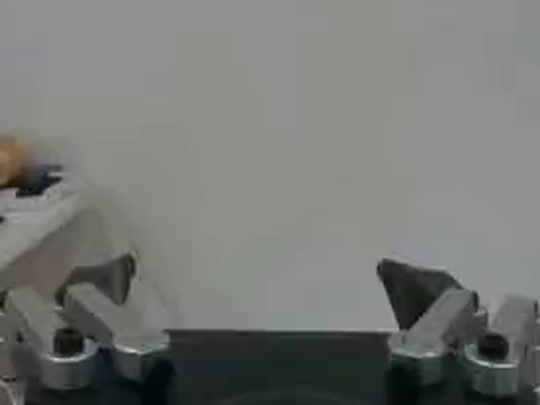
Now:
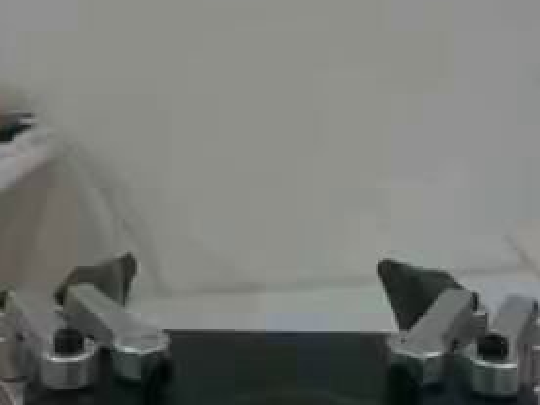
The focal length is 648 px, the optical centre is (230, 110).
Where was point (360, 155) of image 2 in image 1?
[391, 217]
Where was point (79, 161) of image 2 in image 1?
[106, 214]
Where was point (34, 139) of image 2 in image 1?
[64, 192]
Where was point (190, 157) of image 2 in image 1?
[218, 213]
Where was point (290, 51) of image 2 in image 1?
[321, 111]
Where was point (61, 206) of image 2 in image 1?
[87, 258]
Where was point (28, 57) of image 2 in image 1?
[60, 109]
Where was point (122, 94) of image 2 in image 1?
[152, 149]
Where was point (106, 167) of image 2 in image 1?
[134, 220]
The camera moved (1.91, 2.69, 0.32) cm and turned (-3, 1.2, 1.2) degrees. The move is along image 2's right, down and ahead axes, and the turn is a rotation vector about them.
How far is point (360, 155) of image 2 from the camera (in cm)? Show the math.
Match in image 1: (391, 217)
Lens distortion: small
With the camera's turn undone = (391, 217) rotated by (3, -1.2, -1.2) degrees = (377, 179)
Shift in y = 179 − 155 = 24 px
Pixels from centre = 179 − 110 = 69 px
Depth = (focal length × move down − pixels from centre × move ahead) / shift = (648 × 2.69 − 69 × 0.32) / 24 = (1743.12 − 22.08) / 24 = 1721.04 / 24 = 71.7 cm
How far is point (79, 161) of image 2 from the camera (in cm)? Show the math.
Match in image 1: (106, 214)
Lens distortion: small
With the camera's turn undone = (106, 214) rotated by (3, -1.2, -1.2) degrees = (95, 183)
Shift in y = 183 − 161 = 22 px
Pixels from centre = 183 − 110 = 73 px
Depth = (focal length × move down − pixels from centre × move ahead) / shift = (648 × 2.69 − 73 × 0.32) / 22 = (1743.12 − 23.36) / 22 = 1719.76 / 22 = 78.2 cm
